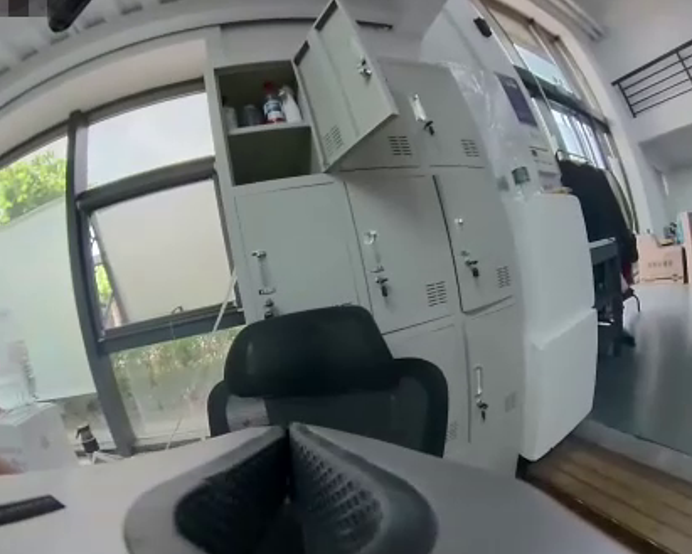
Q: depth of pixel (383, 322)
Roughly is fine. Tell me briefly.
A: Somewhere near 68 cm.
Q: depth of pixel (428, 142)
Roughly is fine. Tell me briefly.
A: Somewhere near 80 cm.
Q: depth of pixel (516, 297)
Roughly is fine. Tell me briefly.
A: Somewhere near 87 cm.
